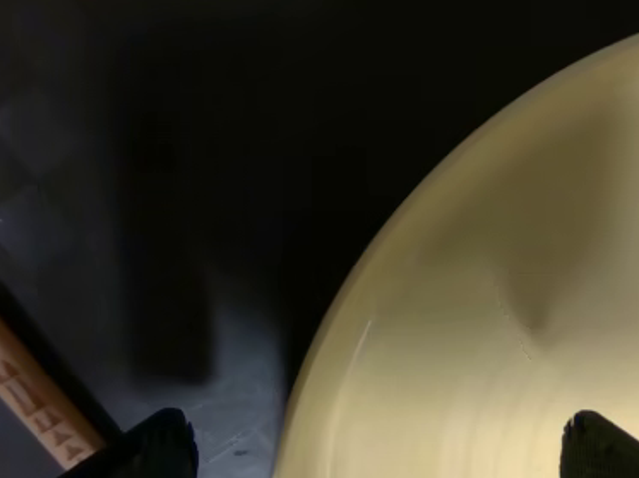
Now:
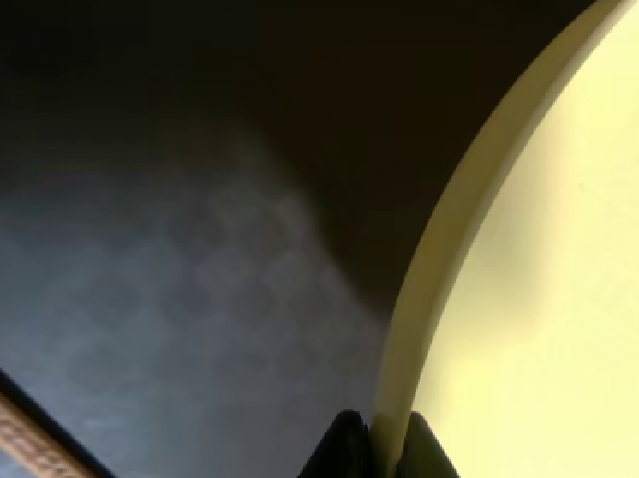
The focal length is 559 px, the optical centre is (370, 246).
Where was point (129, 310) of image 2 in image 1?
[241, 359]
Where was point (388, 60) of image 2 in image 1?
[574, 39]
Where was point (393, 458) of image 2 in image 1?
on the gripper
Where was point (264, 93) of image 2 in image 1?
[403, 89]
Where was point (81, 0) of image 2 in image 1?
out of view
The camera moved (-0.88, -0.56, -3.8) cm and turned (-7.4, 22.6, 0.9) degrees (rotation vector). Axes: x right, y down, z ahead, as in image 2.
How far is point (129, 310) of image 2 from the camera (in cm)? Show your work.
Same point in image 1: (241, 359)
Lens distortion: small
With the camera's turn undone = (241, 359) rotated by (7.4, -22.6, -0.9) degrees = (-23, 303)
Shift in x = -23 - 129 = -152 px
Pixels from centre = -23 - 370 = -393 px
Depth = (focal length · move right - pixels from centre · move ahead) / shift = (559 · (-0.88) - (-393) · (-3.8)) / (-152) = (-491.92 - 1493.4) / (-152) = -1985.32 / (-152) = 13.1 cm
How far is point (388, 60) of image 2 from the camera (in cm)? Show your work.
Same point in image 1: (574, 39)
Lens distortion: small
With the camera's turn undone = (574, 39) rotated by (7.4, -22.6, -0.9) degrees = (346, -34)
Shift in y = -34 - 60 = -94 px
Pixels from centre = -34 - 246 = -280 px
Depth = (focal length · move down - pixels from centre · move ahead) / shift = (559 · (-0.56) - (-280) · (-3.8)) / (-94) = (-313.04 - 1064) / (-94) = -1377.04 / (-94) = 14.6 cm
